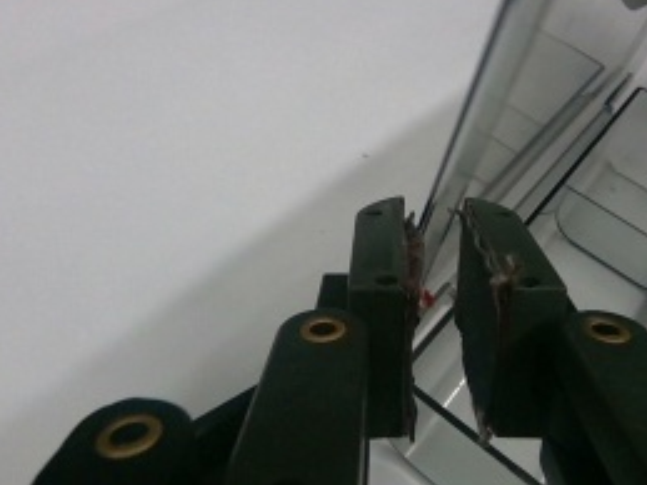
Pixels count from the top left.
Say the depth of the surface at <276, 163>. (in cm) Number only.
24.0
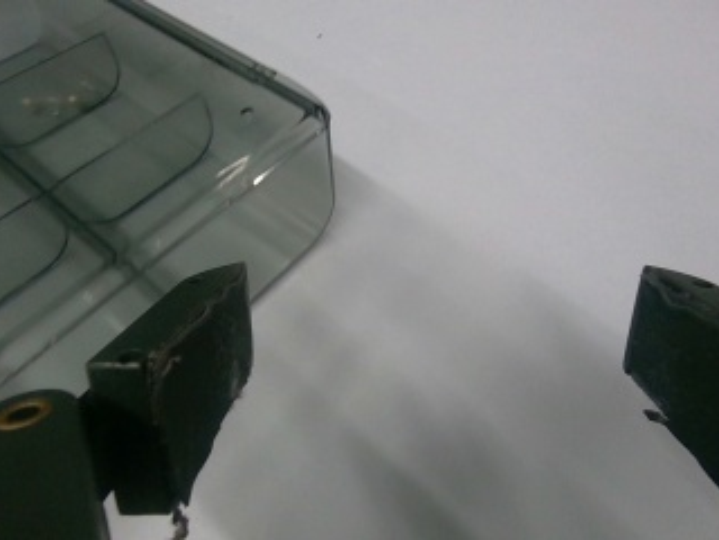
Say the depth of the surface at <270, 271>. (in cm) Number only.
16.1
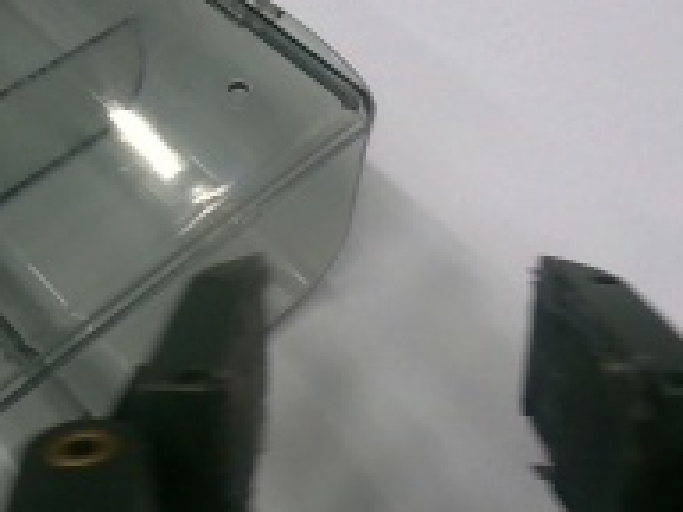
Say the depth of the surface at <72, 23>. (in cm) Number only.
18.9
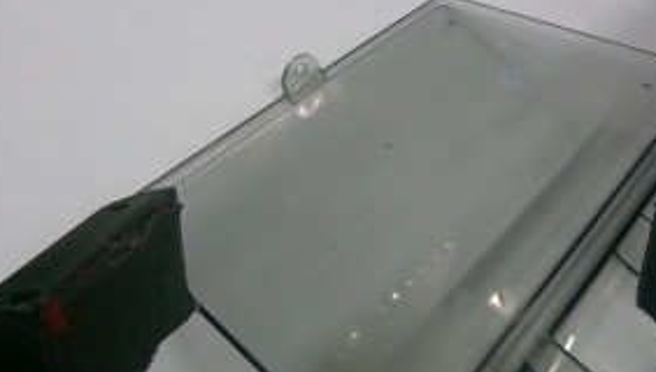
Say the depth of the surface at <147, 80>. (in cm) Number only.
21.0
